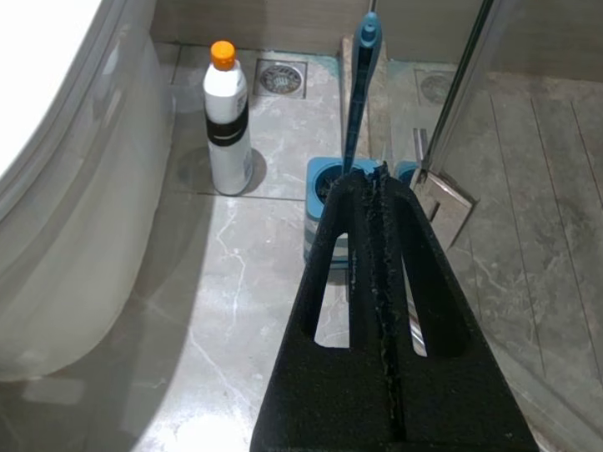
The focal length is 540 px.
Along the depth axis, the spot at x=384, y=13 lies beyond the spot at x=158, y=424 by 20cm.
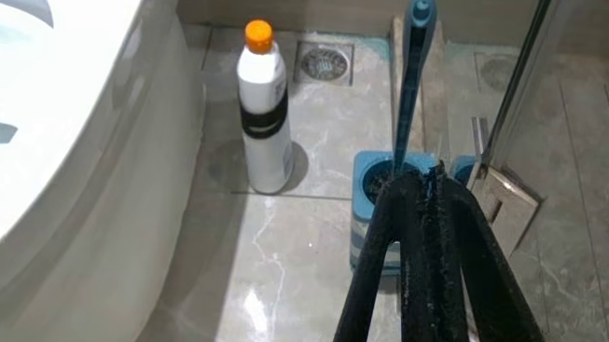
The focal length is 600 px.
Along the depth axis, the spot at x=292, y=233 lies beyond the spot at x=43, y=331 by 23cm.
